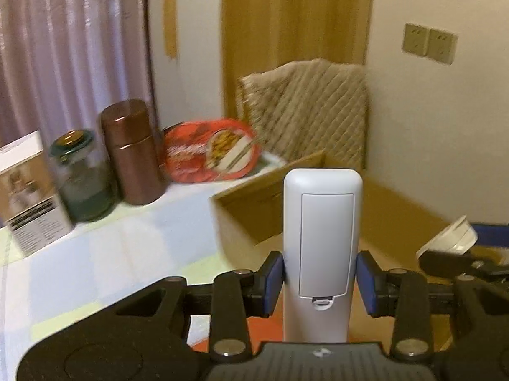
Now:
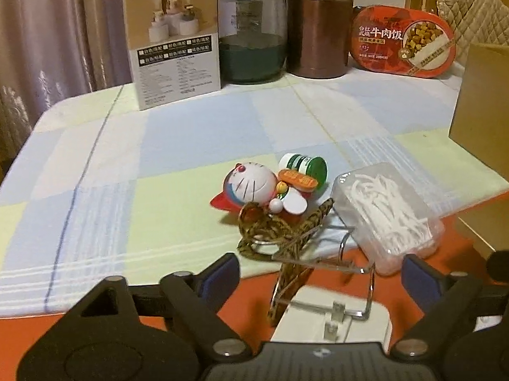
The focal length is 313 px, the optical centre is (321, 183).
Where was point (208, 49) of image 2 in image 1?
[53, 207]
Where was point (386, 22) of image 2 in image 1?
[190, 139]
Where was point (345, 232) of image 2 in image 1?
hidden
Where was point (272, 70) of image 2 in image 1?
[105, 207]
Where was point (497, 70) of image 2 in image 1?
[227, 225]
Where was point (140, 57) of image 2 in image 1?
[12, 224]
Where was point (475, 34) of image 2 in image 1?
[297, 108]
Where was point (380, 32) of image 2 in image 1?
[185, 150]
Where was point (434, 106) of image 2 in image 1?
hidden
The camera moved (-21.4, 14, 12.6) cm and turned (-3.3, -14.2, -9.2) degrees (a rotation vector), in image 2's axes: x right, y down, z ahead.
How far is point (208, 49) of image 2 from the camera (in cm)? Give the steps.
Match in image 1: (53, 207)
Lens distortion: too large to triangulate
Depth by eye ~ 39.9 cm
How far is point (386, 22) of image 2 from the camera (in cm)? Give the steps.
Match in image 1: (190, 139)
Lens distortion: too large to triangulate
Depth by eye ~ 51.0 cm
